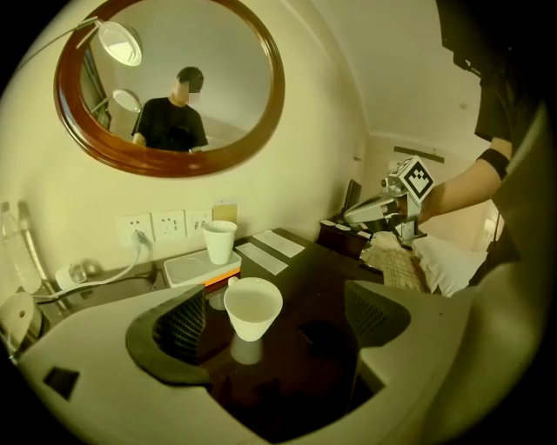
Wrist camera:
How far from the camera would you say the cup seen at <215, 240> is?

Approx. 27.5 centimeters

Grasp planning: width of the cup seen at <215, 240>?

Approx. 6.5 centimeters

